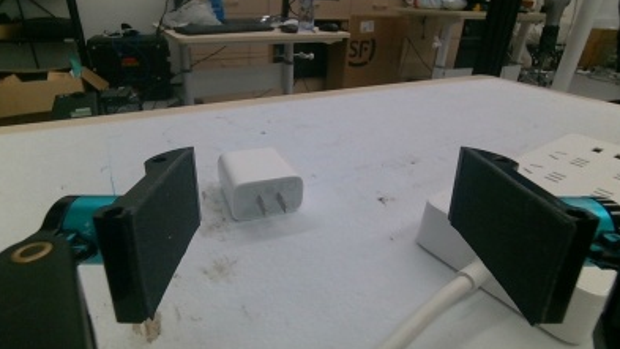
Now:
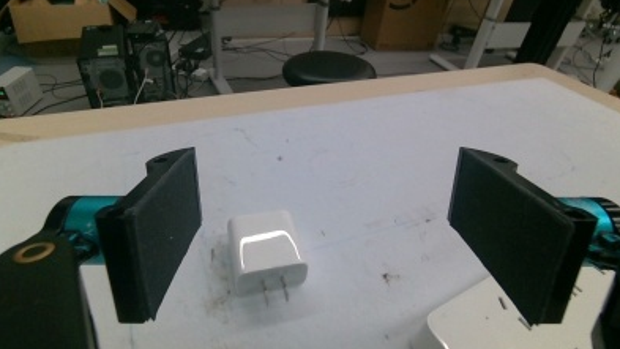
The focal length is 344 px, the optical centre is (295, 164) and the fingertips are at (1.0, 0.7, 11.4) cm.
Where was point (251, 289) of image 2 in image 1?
[248, 210]
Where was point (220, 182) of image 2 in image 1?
[206, 149]
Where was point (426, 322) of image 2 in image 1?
[427, 202]
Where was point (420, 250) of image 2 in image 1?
[410, 181]
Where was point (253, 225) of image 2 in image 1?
[244, 159]
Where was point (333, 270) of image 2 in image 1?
[329, 199]
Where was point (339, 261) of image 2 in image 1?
[334, 193]
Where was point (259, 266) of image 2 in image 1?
[253, 179]
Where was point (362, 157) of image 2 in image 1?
[342, 128]
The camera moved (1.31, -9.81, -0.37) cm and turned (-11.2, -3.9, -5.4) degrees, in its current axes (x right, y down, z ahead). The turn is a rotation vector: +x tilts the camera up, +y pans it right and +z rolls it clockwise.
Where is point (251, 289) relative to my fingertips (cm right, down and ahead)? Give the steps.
Match in image 1: (248, 210)
Lens distortion: small
Corrected for the turn = (248, 210) rotated by (11.2, 3.9, 5.4) degrees = (271, 139)
Shift in y = 139 - 289 = -150 px
Pixels from centre = 139 - 164 = -25 px
Depth = (focal length * move down - pixels from centre * move ahead) / shift = (344 * (-9.81) - (-25) * (-0.37)) / (-150) = (-3374.64 - 9.25) / (-150) = -3383.89 / (-150) = 22.6 cm
Right of the camera = (x - centre x) * depth / focal length = (251 - 295) * 22.6 / 344 = -2.9 cm
Down from the camera = (y - centre y) * depth / focal length = (289 - 164) * 22.6 / 344 = 8.2 cm
From the fingertips = (right, down, depth) - fingertips = (-2.9, 8.2, 22.6) - (1.0, 0.7, 11.4) = (-3.9, 7.5, 11.2) cm
Between the fingers? no
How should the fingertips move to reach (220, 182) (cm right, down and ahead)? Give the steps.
Match in image 1: (206, 149)
Lens distortion: small
Corrected for the turn = (206, 149) rotated by (11.2, 3.9, 5.4) degrees = (233, 74)
Shift in y = 74 - 182 = -108 px
Pixels from centre = 74 - 164 = -90 px
Depth = (focal length * move down - pixels from centre * move ahead) / shift = (344 * (-9.81) - (-90) * (-0.37)) / (-108) = (-3374.64 - 33.3) / (-108) = -3407.94 / (-108) = 31.6 cm
Right of the camera = (x - centre x) * depth / focal length = (220 - 295) * 31.6 / 344 = -6.9 cm
Down from the camera = (y - centre y) * depth / focal length = (182 - 164) * 31.6 / 344 = 1.7 cm
From the fingertips = (right, down, depth) - fingertips = (-6.9, 1.7, 31.6) - (1.0, 0.7, 11.4) = (-7.9, 1.0, 20.2) cm
Between the fingers? no
